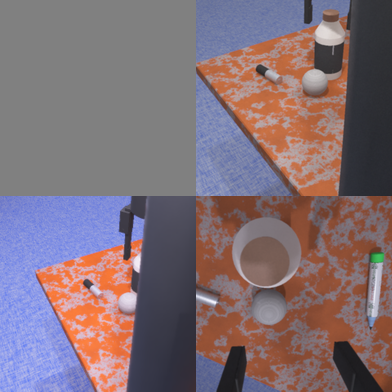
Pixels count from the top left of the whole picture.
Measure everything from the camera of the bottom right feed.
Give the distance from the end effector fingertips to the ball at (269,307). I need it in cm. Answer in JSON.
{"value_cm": 8.9}
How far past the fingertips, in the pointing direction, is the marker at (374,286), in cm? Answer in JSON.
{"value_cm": 11.8}
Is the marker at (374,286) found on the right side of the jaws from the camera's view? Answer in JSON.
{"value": true}
